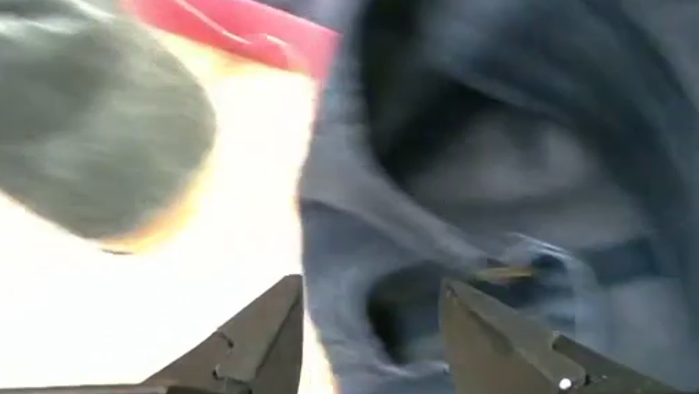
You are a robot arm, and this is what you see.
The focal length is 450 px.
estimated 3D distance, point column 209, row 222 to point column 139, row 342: 9.5 cm
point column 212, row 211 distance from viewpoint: 33.3 cm
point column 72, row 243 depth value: 29.1 cm
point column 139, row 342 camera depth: 28.1 cm
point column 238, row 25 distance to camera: 37.1 cm
